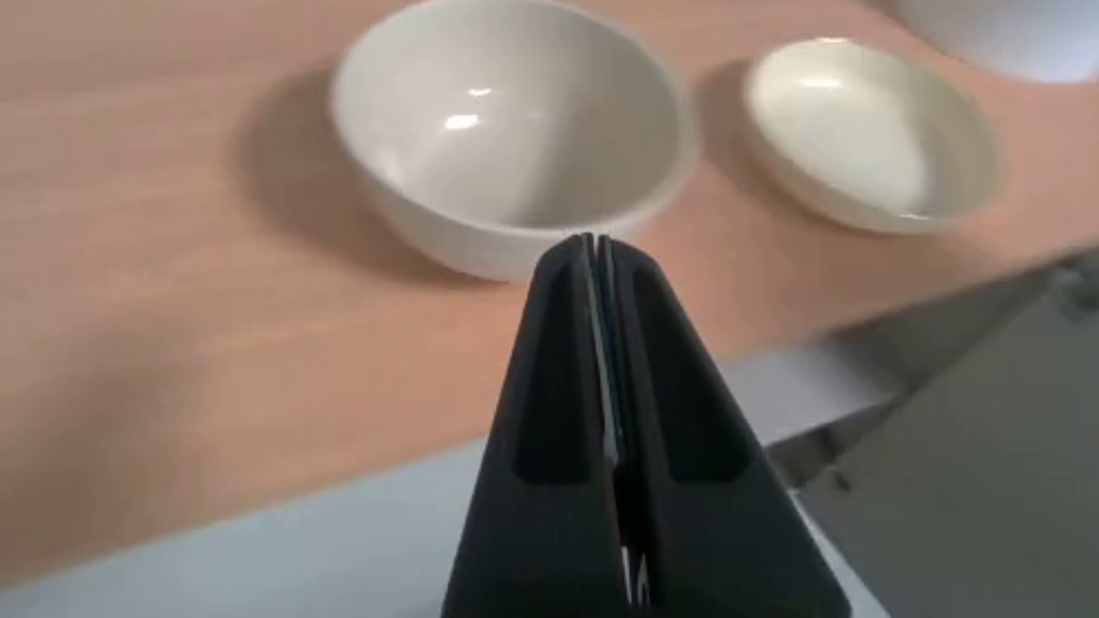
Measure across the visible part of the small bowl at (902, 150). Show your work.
True size ≈ 14.2 cm
Opposite edges: (744, 97), (1001, 183)
Size in pixels = √((1001 - 744)² + (183 - 97)²) = 271 px
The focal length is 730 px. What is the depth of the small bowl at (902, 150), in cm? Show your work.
Depth = focal length · true size / size in pixels = 730 · 14.2 / 271 = 38.3 cm
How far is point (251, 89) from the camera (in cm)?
36.8
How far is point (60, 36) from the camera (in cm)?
36.6
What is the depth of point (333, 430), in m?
0.28
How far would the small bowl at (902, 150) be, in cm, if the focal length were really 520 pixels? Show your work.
Depth = focal length · true size / size in pixels = 520 · 14.2 / 271 = 27.2 cm
